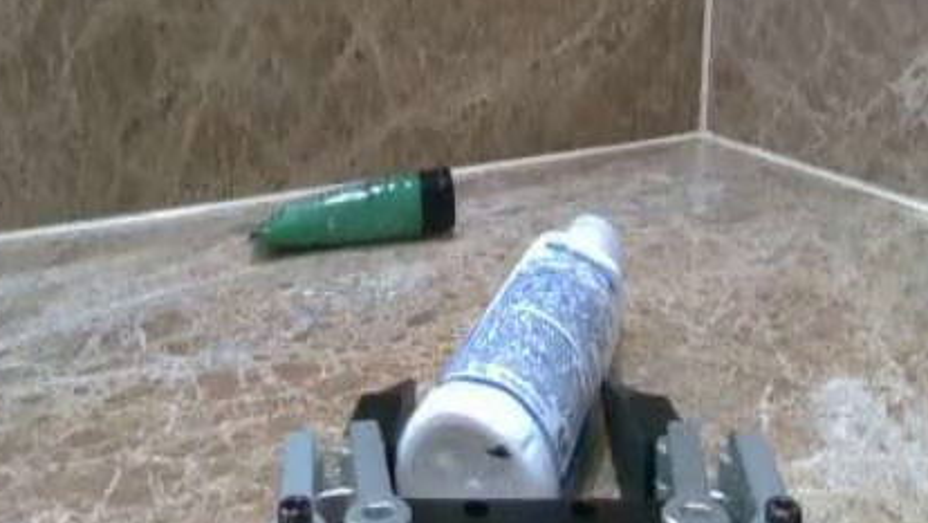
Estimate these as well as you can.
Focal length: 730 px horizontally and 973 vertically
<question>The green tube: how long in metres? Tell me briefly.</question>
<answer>About 0.098 metres, I think.</answer>
